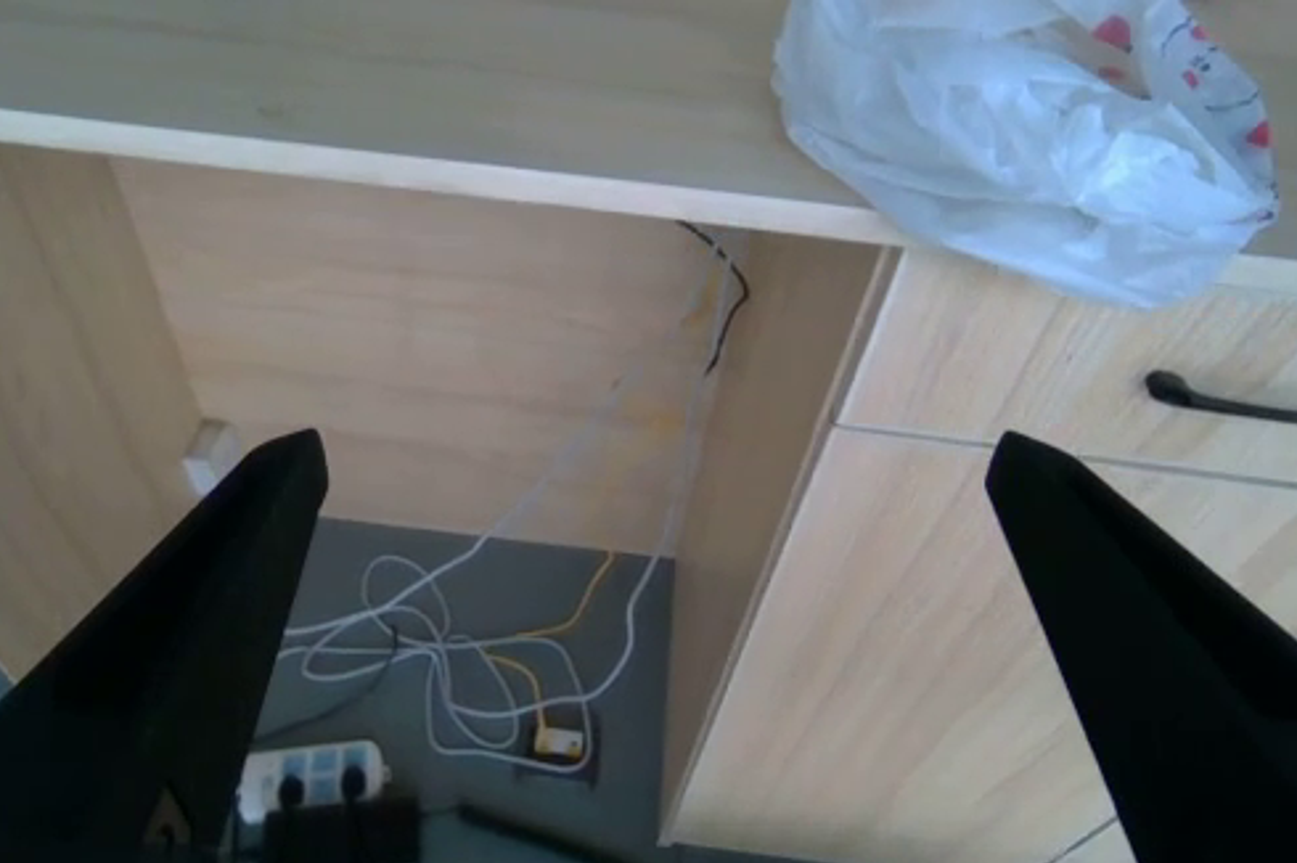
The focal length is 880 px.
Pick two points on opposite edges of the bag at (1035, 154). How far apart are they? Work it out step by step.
Physical size: about 25.2 cm
Opposite edges: (805, 154), (1274, 154)
Apparent size = 1274 - 805 = 469 px
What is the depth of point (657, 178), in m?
0.438
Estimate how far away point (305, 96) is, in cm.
47.2
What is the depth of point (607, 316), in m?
1.072
